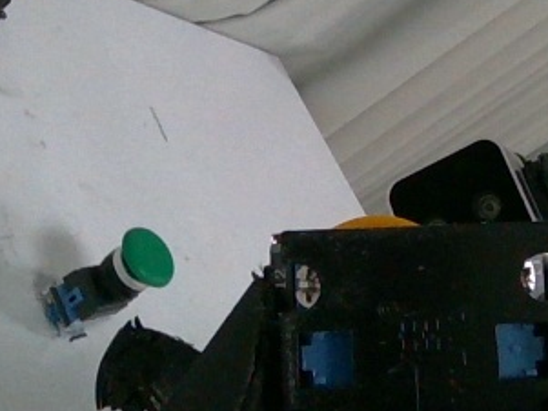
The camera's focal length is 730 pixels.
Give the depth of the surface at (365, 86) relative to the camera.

It's roughly 1051mm from the lens.

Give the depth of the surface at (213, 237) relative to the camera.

It's roughly 652mm from the lens.

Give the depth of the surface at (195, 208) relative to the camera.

It's roughly 652mm from the lens.

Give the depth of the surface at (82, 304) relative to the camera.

It's roughly 441mm from the lens.

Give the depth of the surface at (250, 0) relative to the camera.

It's roughly 814mm from the lens.

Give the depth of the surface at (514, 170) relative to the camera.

It's roughly 180mm from the lens.

